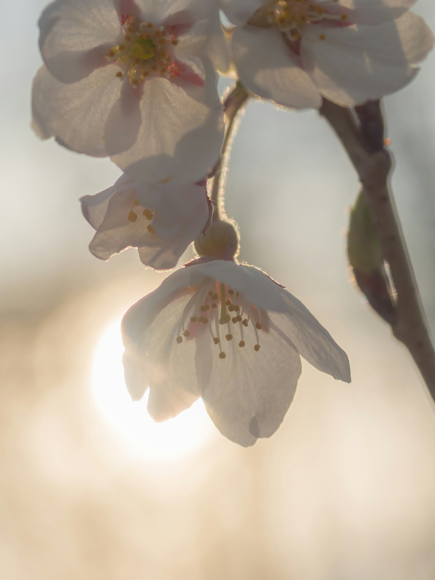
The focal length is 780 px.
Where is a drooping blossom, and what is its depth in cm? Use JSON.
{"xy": [224, 347], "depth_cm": 8.5}
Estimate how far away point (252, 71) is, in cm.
6.5
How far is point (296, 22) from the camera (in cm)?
7.3
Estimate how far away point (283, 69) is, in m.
0.07
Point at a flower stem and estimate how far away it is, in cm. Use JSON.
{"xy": [228, 137], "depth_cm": 7.6}
